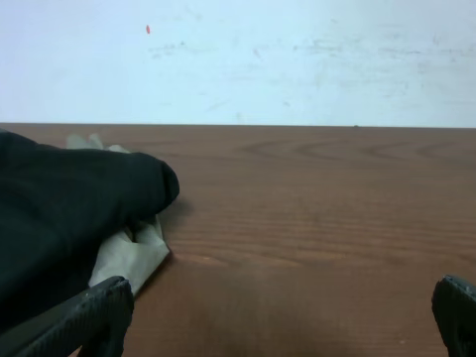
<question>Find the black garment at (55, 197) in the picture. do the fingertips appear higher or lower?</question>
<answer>lower</answer>
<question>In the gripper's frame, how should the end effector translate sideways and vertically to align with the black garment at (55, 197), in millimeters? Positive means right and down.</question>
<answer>-164, 40</answer>
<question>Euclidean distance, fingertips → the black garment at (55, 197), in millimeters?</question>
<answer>211</answer>
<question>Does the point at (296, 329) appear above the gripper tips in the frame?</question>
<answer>no</answer>
